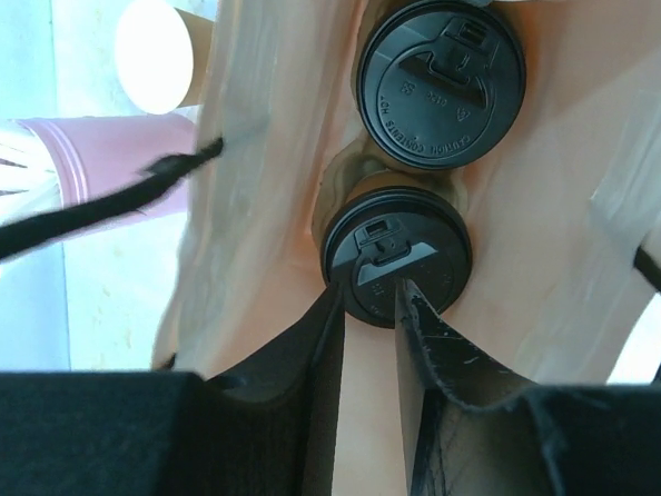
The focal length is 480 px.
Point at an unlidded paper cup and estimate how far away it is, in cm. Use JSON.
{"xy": [163, 35], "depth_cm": 37.9}
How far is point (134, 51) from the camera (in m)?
0.396
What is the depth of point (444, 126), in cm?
21.8
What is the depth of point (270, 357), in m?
0.087
